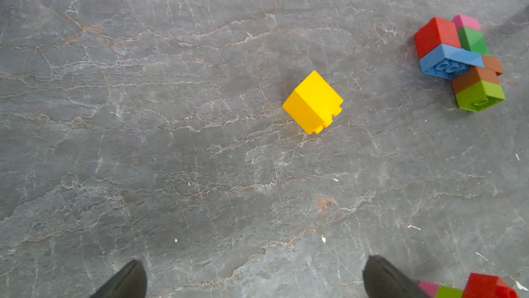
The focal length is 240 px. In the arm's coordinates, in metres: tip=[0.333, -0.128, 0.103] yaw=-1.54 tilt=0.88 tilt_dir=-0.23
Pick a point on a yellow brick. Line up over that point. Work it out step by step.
Yellow brick: at (312, 103)
Spot straight below the gripper: (214, 256)
Gap right in the image ≈ 0.075 m
Gap up in the image ≈ 0.116 m
Image right, in the arm's axes = (cos(yaw), sin(yaw)) = (cos(-1.54), sin(-1.54)) = (0.031, -1.000)
Image up, in the arm's axes = (-sin(yaw), cos(yaw)) = (1.000, 0.031)
Move = gap right × image right + gap up × image up = 0.075 × (0.031, -1.000) + 0.116 × (1.000, 0.031) = (0.118, -0.071) m
Goal = tip + move = (0.333, -0.128) + (0.118, -0.071) = (0.451, -0.199) m
Length of the move = √(0.118² + (-0.071)²) = 0.138 m
Lined up already (within 0.02 m)? 0.138 ≥ 0.02, so no
